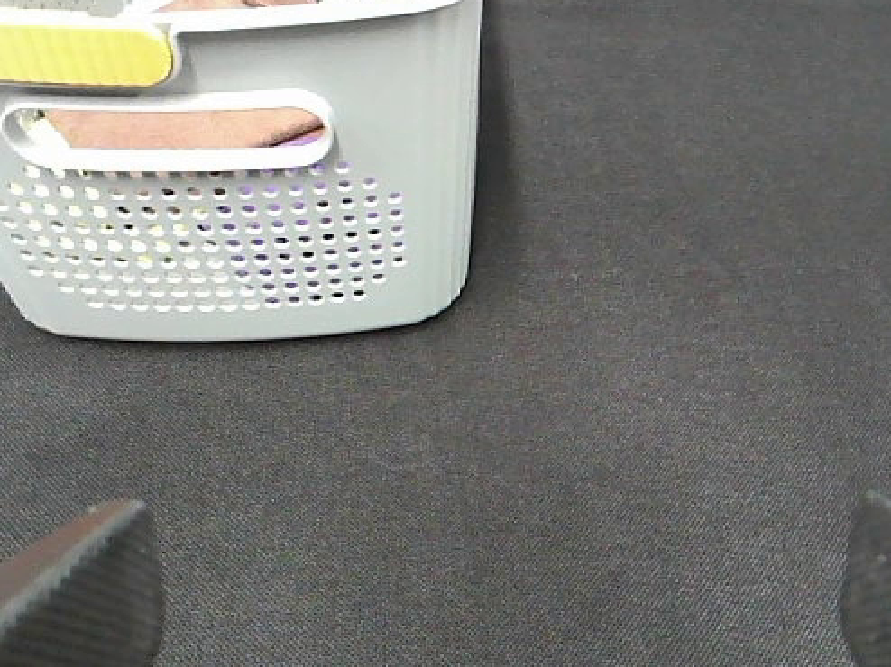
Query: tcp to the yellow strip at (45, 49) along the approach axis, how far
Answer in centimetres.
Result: 20.3 centimetres
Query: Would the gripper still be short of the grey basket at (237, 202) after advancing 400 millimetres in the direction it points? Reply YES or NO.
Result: NO
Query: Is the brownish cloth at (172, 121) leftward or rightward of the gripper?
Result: left
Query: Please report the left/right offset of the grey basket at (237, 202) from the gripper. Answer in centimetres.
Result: left: 10.2 centimetres
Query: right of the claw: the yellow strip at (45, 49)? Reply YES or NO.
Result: NO
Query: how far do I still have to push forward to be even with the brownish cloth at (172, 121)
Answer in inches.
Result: 9.8 inches
